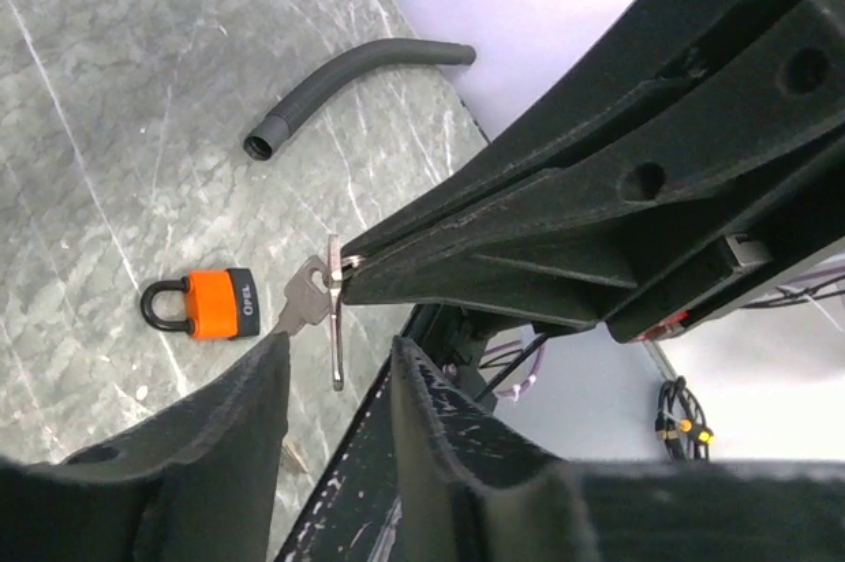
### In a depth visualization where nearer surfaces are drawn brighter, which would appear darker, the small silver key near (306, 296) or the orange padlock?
the orange padlock

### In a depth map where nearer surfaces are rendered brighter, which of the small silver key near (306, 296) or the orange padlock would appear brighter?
the small silver key

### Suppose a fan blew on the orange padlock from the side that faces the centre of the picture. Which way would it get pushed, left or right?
left

